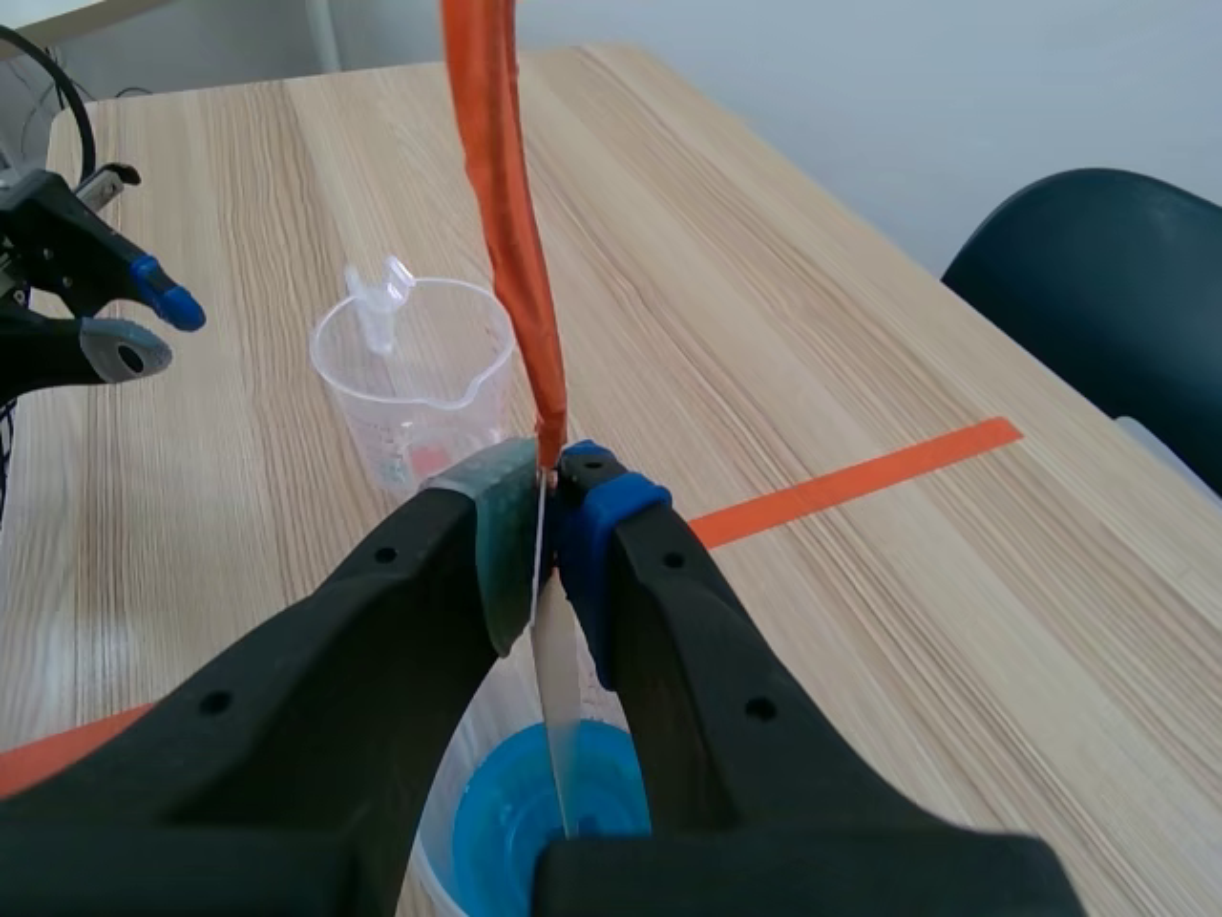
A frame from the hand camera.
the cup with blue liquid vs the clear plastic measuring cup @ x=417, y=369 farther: The clear plastic measuring cup.
